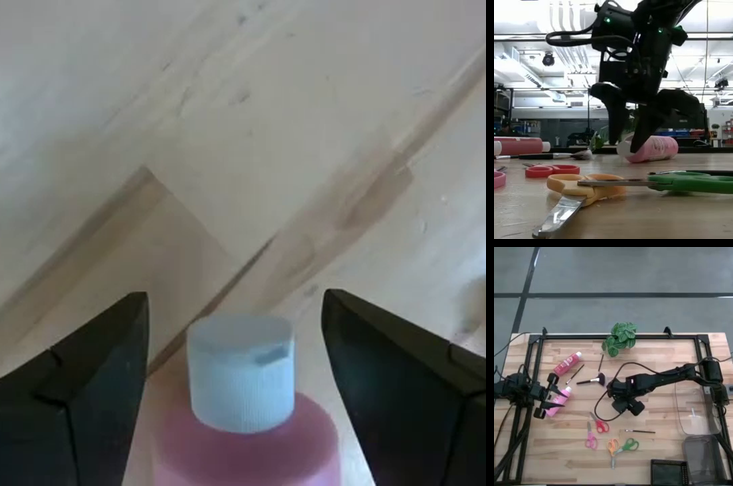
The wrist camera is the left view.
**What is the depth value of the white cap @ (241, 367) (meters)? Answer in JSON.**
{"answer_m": 0.102}

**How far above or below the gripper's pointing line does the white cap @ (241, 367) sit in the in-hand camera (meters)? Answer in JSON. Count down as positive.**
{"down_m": 0.008}

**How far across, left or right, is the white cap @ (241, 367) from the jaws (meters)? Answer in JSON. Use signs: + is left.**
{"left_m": 0.002}

